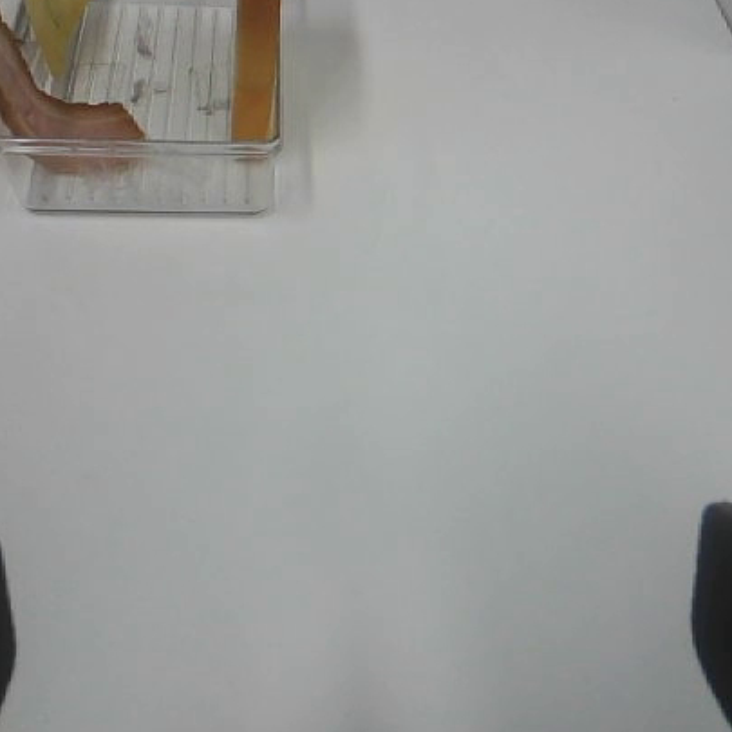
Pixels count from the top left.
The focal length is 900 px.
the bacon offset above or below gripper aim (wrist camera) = 21 millimeters up.
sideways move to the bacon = 138 millimeters to the left.
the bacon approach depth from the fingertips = 343 millimeters.
